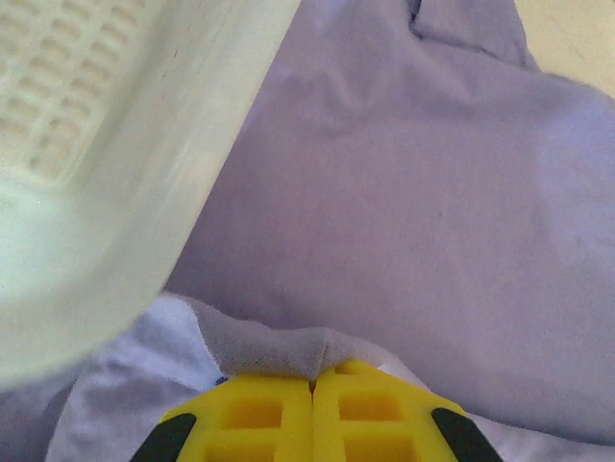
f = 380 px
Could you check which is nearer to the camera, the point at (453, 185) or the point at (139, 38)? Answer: The point at (139, 38)
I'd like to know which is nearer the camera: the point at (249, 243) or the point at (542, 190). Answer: The point at (249, 243)
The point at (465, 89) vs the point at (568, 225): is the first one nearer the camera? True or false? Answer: True
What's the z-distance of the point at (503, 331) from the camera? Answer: Approximately 284 millimeters
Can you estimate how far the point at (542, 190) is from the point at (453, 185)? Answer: Approximately 96 millimeters
